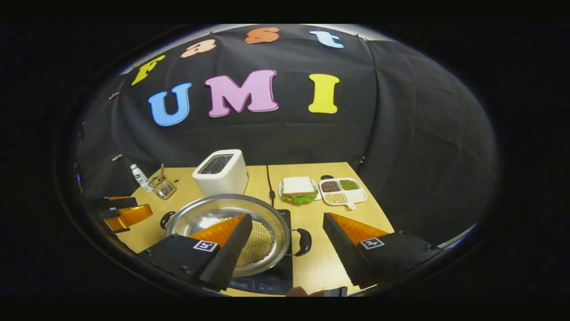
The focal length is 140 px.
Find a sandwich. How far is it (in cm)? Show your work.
Pixel: (299, 192)
Edge pixels: (282, 190), (317, 190)
Size in pixels = 317 − 282 = 35 px
Physical size ≈ 10.5 cm
Depth = focal length × physical size ÷ size in pixels = 140 × 10.5 ÷ 35 = 42.0 cm
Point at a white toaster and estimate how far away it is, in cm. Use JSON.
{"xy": [220, 176], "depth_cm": 33.4}
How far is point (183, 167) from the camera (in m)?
0.68
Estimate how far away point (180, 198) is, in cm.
44.0
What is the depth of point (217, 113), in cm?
51.6
